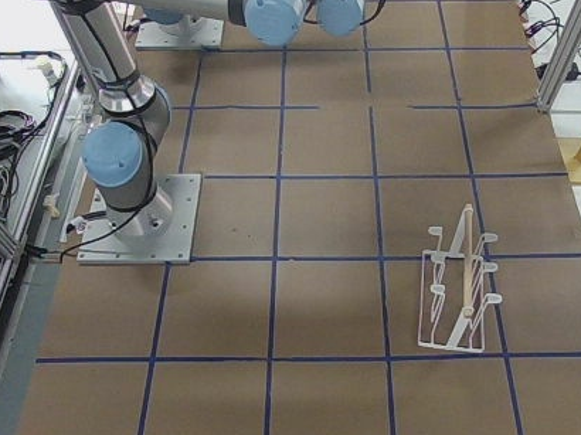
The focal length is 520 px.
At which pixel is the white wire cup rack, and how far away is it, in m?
(452, 286), 1.138 m
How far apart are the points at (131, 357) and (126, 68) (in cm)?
56.8
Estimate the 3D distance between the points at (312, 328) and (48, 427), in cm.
54.2
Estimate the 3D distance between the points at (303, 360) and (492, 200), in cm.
60.3
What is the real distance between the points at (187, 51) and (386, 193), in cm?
76.6
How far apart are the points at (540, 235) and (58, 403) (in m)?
1.088
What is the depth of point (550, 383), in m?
1.031
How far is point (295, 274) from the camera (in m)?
1.160
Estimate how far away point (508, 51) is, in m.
1.528
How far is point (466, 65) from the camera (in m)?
1.504
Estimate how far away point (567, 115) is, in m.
1.505
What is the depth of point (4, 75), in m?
2.461
